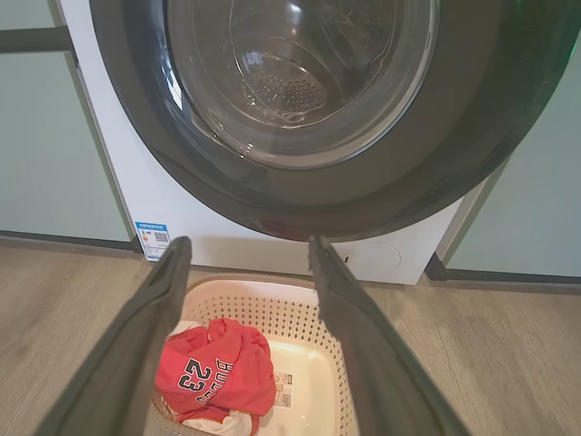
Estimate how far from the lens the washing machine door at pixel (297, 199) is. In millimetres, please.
473 millimetres.
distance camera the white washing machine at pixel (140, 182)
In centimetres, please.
51.9 centimetres.
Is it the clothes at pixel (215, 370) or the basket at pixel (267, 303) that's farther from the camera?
The basket.
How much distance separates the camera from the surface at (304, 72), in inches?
15.9 inches.
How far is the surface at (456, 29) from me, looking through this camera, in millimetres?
326 millimetres.
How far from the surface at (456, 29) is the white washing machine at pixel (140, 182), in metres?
0.510 metres.
